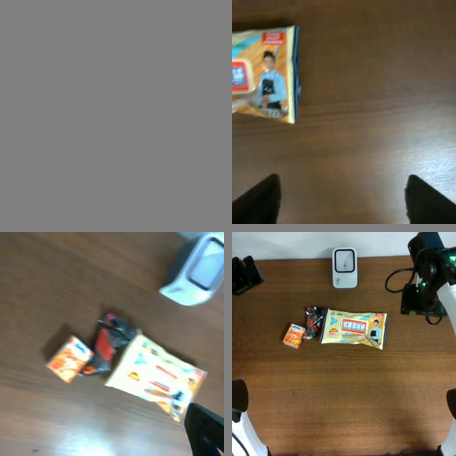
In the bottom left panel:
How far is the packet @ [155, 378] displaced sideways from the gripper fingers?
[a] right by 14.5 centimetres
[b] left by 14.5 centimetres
[a] right by 14.5 centimetres
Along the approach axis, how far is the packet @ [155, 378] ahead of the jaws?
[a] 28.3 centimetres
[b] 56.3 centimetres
[a] 28.3 centimetres
